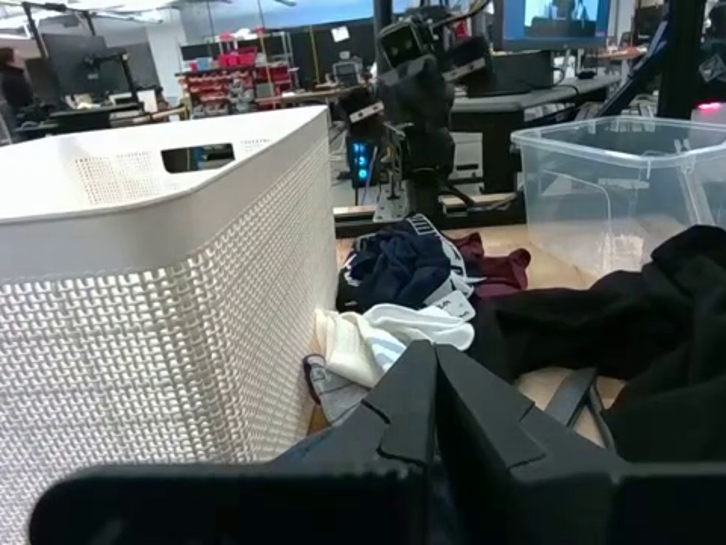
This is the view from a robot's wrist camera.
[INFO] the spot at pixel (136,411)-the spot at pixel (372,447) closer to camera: spot at pixel (372,447)
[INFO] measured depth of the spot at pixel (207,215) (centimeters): 19.8
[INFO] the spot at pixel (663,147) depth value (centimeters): 58.9
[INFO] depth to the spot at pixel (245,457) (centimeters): 23.6
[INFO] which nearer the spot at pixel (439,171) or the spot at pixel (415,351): spot at pixel (415,351)
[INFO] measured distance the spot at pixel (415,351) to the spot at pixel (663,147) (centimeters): 63.4
